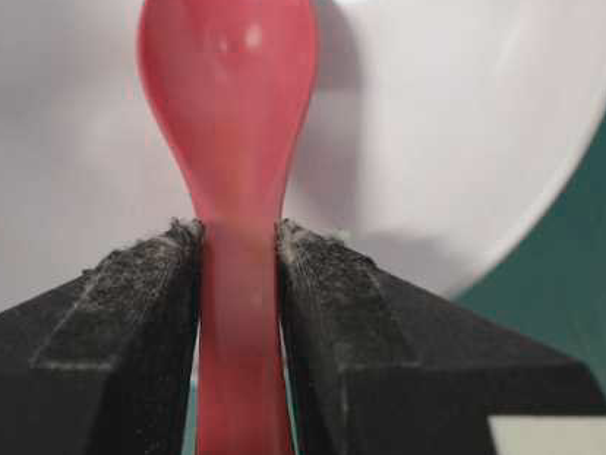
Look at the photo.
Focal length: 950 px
the depth at pixel 25,344? Use a full sentence.
Answer: Pixel 25,344 is at a depth of 0.096m.
the depth at the spoon at 227,47? Use a full sentence.
Answer: The spoon at 227,47 is at a depth of 0.186m.
the depth at pixel 256,214? Use a full sentence.
Answer: Pixel 256,214 is at a depth of 0.167m.
